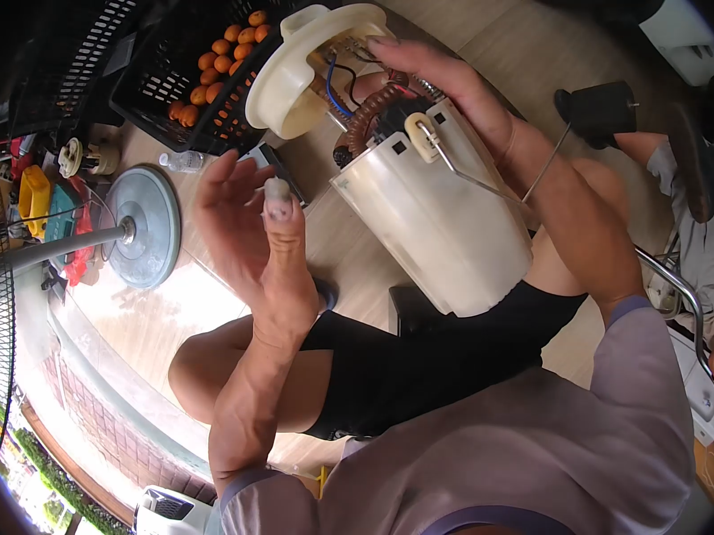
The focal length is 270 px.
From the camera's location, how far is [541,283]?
30.9 cm

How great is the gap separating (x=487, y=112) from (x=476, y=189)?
0.059 meters

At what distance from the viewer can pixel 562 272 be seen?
280 mm

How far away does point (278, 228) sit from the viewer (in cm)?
14.7

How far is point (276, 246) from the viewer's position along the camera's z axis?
0.504 ft

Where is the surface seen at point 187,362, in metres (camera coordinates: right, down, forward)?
(-0.229, 0.125, 0.298)

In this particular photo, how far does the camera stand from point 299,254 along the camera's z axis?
16.2 cm

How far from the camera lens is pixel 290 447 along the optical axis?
2.995 feet

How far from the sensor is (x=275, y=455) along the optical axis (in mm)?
917

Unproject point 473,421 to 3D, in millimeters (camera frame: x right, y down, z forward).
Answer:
(161, 215, 314)

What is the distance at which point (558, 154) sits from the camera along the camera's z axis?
6.44 inches

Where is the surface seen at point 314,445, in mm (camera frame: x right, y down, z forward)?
(-175, 690, 895)

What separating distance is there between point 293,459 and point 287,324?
104.2cm

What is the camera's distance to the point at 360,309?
2.473 feet
